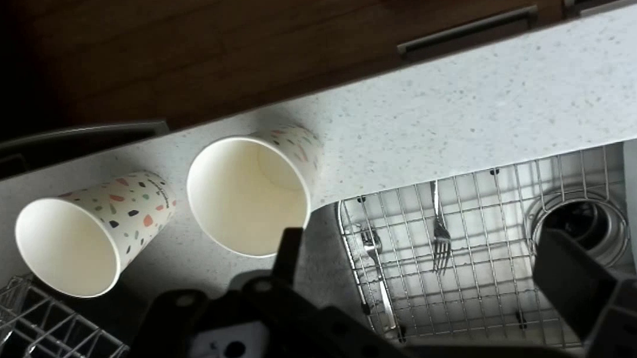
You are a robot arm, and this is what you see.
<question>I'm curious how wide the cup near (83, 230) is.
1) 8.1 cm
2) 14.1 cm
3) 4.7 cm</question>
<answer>1) 8.1 cm</answer>
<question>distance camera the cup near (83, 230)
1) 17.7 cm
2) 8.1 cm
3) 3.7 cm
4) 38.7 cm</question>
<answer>4) 38.7 cm</answer>
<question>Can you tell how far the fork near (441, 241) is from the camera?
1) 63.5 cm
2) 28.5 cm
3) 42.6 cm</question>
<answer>1) 63.5 cm</answer>
